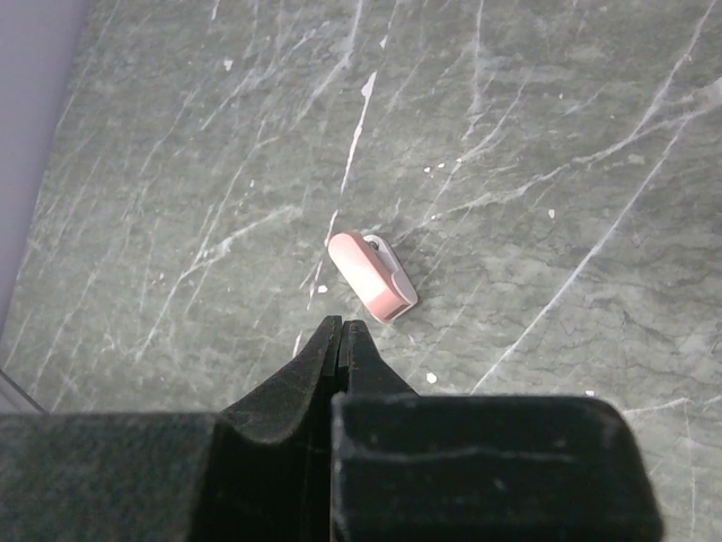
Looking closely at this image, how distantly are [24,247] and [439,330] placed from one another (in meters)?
0.625

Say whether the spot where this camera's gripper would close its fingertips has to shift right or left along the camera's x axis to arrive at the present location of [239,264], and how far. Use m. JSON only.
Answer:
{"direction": "left", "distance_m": 0.104}

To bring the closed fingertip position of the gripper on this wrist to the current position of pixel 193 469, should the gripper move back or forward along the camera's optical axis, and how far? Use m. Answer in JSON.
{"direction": "back", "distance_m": 0.117}

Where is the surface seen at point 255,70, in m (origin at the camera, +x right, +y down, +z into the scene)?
(-0.100, -0.189, 0.461)

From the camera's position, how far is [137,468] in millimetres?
32

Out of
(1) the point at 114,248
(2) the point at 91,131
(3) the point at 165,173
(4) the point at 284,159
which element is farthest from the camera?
(2) the point at 91,131

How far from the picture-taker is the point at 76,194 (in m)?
0.612

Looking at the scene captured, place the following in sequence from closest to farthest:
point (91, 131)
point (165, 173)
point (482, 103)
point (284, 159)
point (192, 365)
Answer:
1. point (482, 103)
2. point (284, 159)
3. point (192, 365)
4. point (165, 173)
5. point (91, 131)

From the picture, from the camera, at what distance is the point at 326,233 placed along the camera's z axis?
0.391 meters

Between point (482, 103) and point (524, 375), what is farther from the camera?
point (482, 103)

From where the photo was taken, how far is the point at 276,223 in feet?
1.382

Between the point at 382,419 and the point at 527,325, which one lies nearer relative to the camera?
the point at 382,419

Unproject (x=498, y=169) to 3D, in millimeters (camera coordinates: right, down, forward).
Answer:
(90, -67, 322)

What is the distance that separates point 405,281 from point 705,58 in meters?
0.216

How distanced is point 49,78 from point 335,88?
1.623ft

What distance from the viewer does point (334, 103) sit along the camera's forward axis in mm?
403

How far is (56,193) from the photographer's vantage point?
0.640 meters

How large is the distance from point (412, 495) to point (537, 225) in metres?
0.297

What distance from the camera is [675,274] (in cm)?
26.1

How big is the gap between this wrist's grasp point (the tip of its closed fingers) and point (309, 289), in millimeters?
246

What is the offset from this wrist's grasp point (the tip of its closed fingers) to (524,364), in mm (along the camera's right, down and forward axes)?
(104, 39, 148)

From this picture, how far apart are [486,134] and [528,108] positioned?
3.0cm

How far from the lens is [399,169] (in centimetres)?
36.2

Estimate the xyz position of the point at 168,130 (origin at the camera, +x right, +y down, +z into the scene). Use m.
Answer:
(-0.206, -0.150, 0.522)

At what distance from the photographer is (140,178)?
1.769 ft

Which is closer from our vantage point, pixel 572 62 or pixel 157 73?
pixel 572 62

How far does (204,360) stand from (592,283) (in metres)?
0.331
